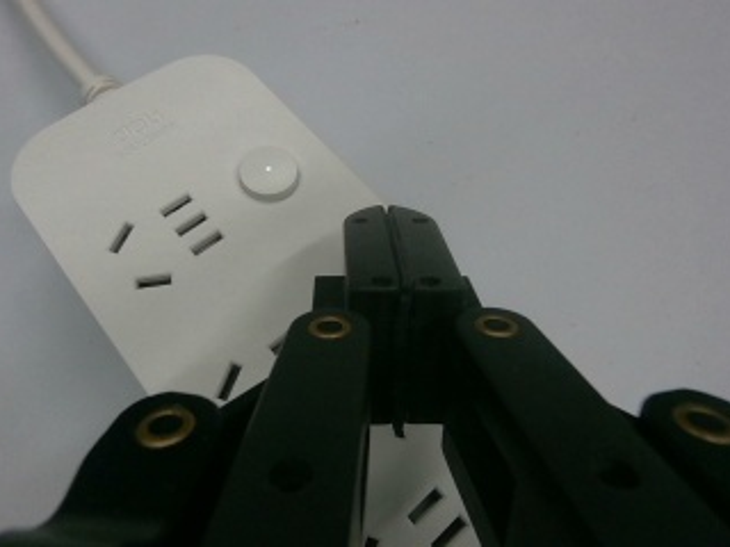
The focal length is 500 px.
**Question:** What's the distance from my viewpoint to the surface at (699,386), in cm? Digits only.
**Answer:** 14.0

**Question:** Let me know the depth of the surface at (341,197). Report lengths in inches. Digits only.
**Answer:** 4.8

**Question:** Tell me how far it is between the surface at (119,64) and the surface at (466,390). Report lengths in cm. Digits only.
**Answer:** 16.9

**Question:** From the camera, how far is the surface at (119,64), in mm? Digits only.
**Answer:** 172

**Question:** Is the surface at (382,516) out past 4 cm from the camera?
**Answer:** Yes.

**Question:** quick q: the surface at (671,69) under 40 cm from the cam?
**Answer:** Yes.

